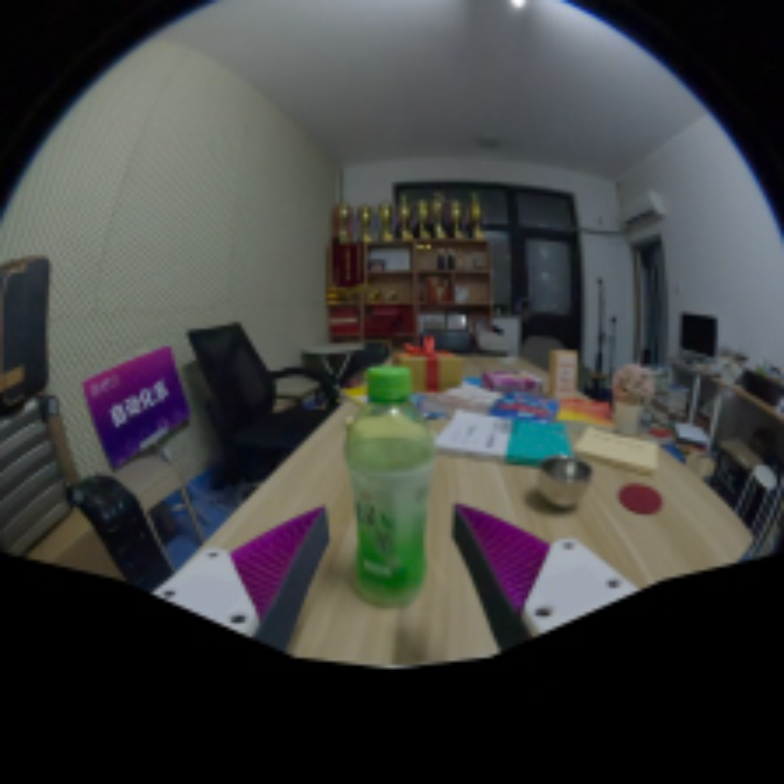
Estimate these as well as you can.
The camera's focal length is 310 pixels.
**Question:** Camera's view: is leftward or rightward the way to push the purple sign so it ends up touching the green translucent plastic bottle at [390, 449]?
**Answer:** rightward

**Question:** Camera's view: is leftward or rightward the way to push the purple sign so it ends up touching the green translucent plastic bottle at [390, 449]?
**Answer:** rightward

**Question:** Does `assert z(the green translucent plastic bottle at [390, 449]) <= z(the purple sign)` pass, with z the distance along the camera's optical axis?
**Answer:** yes

